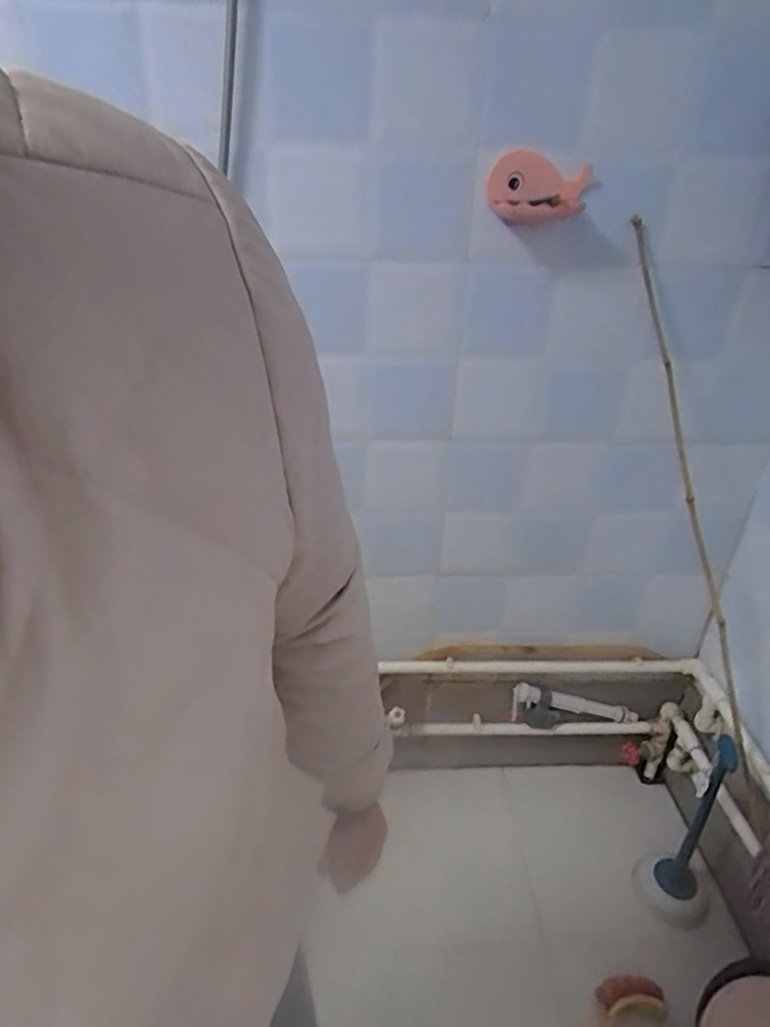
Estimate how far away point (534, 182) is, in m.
0.82
